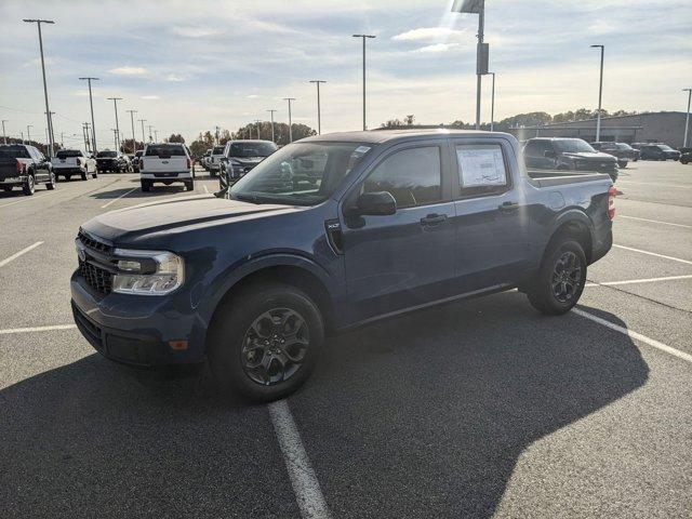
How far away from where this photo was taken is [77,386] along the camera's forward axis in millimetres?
4004

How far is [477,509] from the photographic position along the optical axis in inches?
105

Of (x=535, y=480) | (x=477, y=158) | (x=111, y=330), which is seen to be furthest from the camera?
(x=477, y=158)

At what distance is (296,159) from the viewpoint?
4.82 meters

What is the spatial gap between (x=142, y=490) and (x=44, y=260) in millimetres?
6698

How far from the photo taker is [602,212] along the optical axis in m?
5.94

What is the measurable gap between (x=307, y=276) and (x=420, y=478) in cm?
152

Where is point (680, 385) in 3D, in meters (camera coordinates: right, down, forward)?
(2.39, 0.90, 4.02)

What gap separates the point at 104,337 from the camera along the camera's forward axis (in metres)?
3.46

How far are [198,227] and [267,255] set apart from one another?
463 mm

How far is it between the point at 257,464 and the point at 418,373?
159 centimetres

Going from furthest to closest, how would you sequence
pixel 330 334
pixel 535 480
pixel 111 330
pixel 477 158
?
1. pixel 477 158
2. pixel 330 334
3. pixel 111 330
4. pixel 535 480

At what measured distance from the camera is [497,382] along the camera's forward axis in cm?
408

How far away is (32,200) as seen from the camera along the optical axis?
1864 cm

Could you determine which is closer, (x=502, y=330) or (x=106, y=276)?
(x=106, y=276)

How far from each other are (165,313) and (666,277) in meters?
6.47

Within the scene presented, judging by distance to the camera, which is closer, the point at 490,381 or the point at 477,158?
the point at 490,381

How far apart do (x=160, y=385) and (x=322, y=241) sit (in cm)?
157

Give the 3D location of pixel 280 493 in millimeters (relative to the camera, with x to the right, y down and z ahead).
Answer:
(-324, 1161, 2791)

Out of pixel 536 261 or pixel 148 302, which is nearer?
pixel 148 302

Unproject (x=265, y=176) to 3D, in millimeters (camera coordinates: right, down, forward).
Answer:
(-702, -721, 4906)

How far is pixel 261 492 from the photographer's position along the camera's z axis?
2.80m

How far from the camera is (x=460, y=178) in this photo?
468cm
